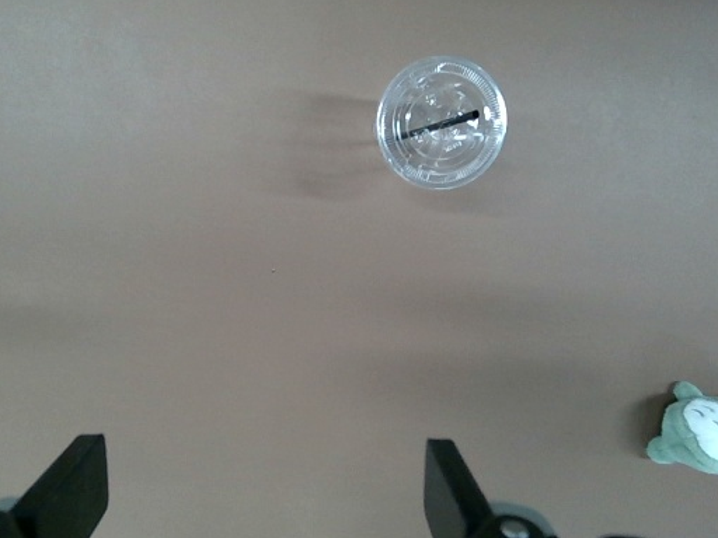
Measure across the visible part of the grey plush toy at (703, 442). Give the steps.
Physical span ≈ 7.7 cm
Edges: (698, 470), (714, 397)
Span in the image = √((714 - 698)² + (470 - 397)²) = 75 px
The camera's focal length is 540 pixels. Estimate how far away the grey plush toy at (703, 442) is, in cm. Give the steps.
Distance from the camera = focal length × physical span / span in the image = 540 × 7.7 / 75 = 55.4 cm
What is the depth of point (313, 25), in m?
0.53
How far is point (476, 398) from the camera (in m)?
0.59
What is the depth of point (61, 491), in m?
0.12
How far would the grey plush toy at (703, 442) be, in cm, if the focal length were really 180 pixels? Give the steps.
Distance from the camera = focal length × physical span / span in the image = 180 × 7.7 / 75 = 18.5 cm
